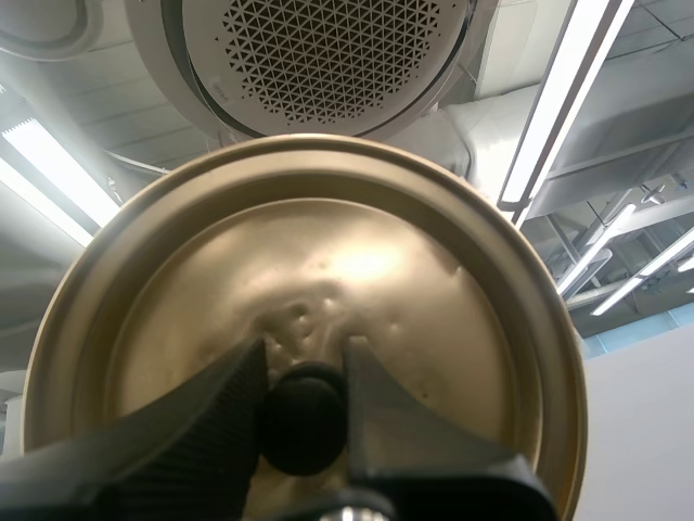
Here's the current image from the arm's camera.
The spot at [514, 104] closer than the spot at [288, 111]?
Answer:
Nope.
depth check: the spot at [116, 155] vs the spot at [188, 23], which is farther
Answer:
spot at [116, 155]
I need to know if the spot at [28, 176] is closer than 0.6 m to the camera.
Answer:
Nope.
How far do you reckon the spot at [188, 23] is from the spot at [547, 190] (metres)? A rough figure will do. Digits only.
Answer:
2.1
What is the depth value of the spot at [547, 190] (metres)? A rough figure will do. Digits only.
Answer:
2.4
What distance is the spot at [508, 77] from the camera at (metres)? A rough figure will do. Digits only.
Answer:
2.1
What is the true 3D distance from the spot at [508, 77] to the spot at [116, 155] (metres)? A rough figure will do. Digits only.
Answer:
2.0
